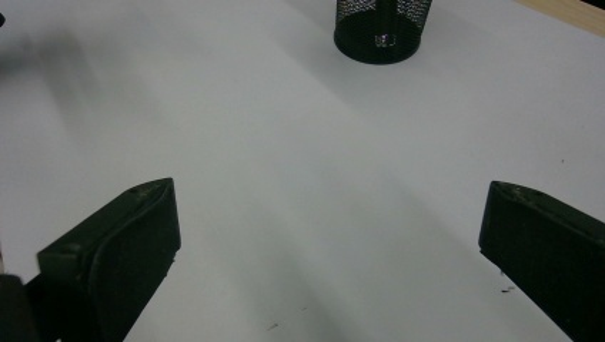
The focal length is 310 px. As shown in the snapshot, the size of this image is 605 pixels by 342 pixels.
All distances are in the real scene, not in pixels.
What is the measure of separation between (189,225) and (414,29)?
9.45 inches

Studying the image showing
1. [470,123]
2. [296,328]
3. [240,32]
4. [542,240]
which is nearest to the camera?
[542,240]

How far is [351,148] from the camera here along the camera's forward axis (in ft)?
0.757

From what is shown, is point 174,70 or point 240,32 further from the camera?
point 240,32

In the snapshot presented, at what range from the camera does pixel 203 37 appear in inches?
12.55

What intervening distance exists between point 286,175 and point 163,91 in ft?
0.478

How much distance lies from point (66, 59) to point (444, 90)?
14.28 inches

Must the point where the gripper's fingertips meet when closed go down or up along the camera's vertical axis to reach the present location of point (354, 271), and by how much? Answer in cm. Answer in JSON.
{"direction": "down", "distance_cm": 5.3}

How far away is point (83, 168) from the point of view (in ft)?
0.763

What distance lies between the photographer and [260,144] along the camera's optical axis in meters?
0.237

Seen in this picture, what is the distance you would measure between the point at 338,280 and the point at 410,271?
0.042m

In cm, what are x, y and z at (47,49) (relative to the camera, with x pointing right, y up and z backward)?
(-26.4, 12.6, -32.0)

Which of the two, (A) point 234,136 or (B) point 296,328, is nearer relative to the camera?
(B) point 296,328

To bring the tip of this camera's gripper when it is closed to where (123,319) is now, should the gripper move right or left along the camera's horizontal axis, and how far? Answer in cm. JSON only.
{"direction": "left", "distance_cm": 4.4}

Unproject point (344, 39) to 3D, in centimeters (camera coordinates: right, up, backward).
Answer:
(3.9, 12.0, -28.1)

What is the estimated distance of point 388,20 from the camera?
0.819ft

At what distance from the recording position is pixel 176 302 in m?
0.176

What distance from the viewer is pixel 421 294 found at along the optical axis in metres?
0.173

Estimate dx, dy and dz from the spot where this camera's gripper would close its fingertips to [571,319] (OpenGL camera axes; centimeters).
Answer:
(4.8, -2.5, 4.7)

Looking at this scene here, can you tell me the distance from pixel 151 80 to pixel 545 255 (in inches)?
12.13

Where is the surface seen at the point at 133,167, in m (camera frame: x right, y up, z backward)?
(-0.126, 0.002, -0.231)

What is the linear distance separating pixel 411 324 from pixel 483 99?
18.9 centimetres

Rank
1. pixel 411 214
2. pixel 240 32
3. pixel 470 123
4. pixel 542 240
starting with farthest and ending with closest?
pixel 240 32
pixel 470 123
pixel 411 214
pixel 542 240

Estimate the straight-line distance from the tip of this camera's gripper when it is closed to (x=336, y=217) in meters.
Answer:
0.093

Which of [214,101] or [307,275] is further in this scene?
[214,101]

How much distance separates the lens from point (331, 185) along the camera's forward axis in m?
0.214

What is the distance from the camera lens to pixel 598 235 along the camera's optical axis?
0.196 ft
